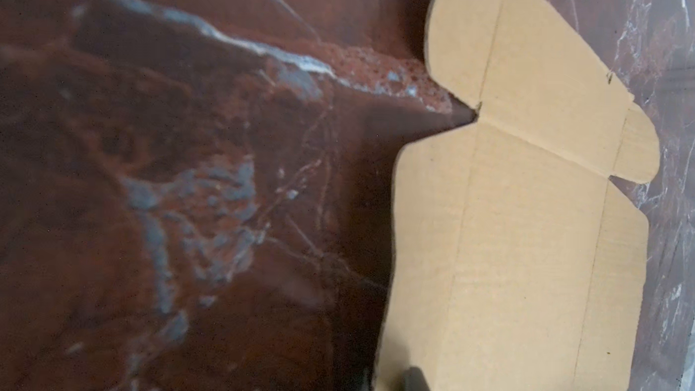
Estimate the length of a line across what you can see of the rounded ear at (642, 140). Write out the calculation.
Real span ≈ 4.4 cm
Edge pixels: (632, 181), (648, 117)
Apparent span = √((648 - 632)² + (181 - 117)²) = 66 px
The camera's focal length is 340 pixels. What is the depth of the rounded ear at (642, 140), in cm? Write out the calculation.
Depth = focal length × real span / apparent span = 340 × 4.4 / 66 = 22.7 cm
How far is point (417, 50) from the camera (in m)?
0.101
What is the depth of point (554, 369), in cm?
18.0
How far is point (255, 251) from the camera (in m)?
0.079
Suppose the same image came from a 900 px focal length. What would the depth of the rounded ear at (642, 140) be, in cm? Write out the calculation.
Depth = focal length × real span / apparent span = 900 × 4.4 / 66 = 60.0 cm
